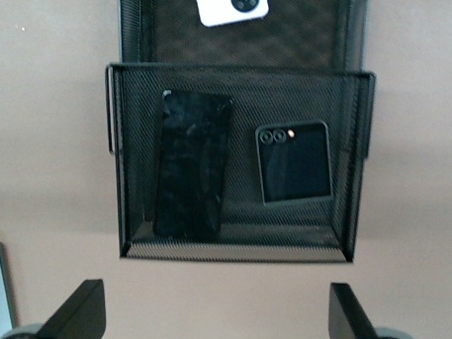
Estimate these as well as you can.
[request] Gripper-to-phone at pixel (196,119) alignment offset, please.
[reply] Translate 4 cm left and 7 cm up.
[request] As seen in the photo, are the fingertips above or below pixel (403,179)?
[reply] The fingertips appear below pixel (403,179) in the photo.
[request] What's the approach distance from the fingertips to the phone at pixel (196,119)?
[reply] Roughly 23 cm ahead of the tips.
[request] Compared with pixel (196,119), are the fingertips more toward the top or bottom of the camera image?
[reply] The fingertips are closer to the bottom edge than pixel (196,119).
